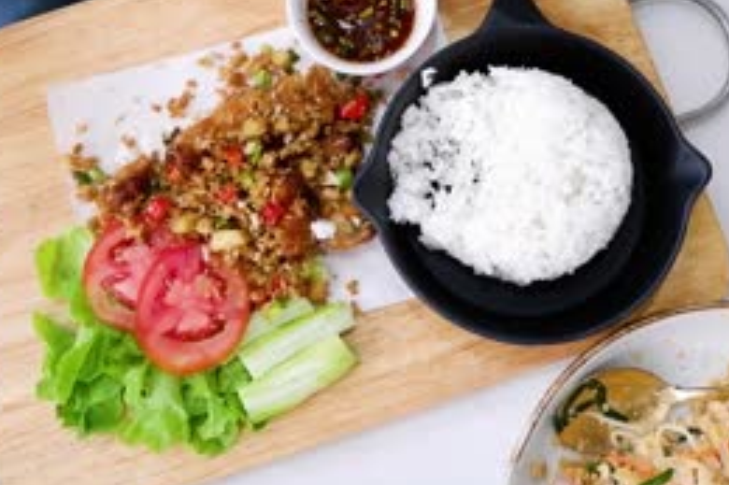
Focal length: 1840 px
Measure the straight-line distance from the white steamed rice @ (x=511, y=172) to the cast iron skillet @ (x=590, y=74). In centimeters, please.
7.1 cm
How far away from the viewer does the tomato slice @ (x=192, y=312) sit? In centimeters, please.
91.6 cm
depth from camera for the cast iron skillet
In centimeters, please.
92.6 cm
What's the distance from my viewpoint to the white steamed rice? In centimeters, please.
89.6 cm
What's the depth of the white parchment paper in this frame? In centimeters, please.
95.3 cm
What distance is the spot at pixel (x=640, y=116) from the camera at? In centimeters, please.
91.9 cm
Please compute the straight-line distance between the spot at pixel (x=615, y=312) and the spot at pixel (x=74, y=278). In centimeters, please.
26.9 cm
